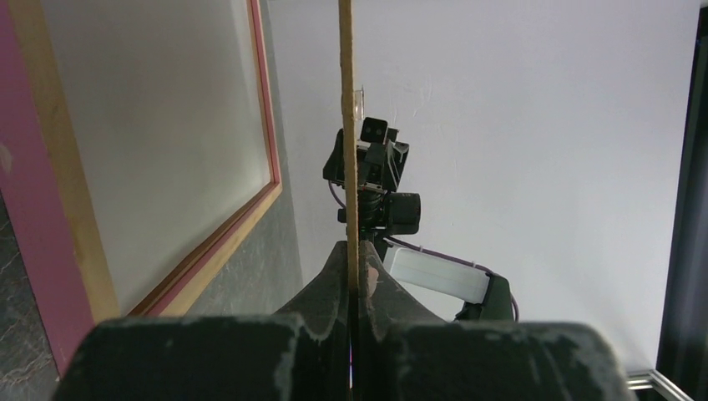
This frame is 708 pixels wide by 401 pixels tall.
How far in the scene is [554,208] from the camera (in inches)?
34.21

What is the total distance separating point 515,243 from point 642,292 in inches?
15.37

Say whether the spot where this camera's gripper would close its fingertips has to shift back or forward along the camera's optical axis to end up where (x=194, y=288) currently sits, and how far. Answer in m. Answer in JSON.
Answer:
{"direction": "forward", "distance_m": 0.085}

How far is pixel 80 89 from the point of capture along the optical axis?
16.8 centimetres

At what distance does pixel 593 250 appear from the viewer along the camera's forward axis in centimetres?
90.1

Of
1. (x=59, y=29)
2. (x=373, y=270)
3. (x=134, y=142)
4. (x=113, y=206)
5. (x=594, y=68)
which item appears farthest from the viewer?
(x=594, y=68)

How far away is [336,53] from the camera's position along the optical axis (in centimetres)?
76.3

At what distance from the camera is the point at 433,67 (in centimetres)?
77.9

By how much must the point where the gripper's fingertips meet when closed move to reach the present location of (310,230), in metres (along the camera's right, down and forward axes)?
(-0.114, 0.047, 0.694)

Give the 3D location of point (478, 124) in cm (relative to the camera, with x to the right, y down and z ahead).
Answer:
(26.9, -17.4, 81.4)

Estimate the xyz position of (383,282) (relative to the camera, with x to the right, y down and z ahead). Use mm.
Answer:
(6, 22, 97)

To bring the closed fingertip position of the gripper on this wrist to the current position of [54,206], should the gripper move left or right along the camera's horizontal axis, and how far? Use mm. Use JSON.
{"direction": "left", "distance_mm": 111}

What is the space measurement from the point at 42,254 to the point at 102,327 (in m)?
0.140

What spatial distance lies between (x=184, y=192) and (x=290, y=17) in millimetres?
599

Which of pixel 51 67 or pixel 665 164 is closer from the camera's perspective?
pixel 51 67

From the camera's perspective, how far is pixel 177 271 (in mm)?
237

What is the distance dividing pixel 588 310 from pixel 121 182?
1089 millimetres

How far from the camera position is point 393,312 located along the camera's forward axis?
0.077m

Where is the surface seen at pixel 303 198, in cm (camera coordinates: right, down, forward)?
(-12.9, -0.8, 82.6)

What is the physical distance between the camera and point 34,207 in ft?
0.431

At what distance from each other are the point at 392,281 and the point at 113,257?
0.521ft

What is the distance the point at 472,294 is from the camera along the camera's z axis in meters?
0.602

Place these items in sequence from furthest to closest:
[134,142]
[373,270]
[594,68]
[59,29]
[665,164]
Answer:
[665,164]
[594,68]
[134,142]
[59,29]
[373,270]

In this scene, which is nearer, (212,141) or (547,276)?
(212,141)

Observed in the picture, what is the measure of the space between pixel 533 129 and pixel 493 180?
144 mm

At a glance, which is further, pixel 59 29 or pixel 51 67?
pixel 59 29

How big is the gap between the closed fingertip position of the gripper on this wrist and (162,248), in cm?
15.1
